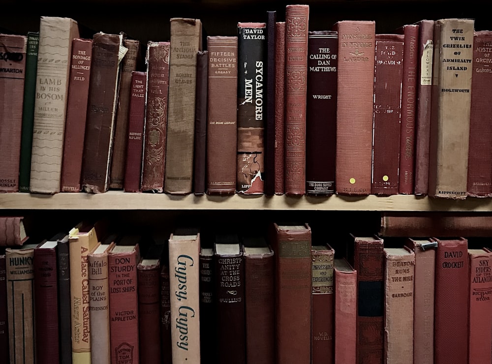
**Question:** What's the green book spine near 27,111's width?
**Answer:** 13 mm

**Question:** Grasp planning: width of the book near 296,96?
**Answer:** 23 mm

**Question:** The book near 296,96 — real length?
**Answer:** 225 mm

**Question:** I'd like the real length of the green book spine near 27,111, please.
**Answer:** 192 mm

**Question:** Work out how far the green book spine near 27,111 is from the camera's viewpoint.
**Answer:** 796 mm

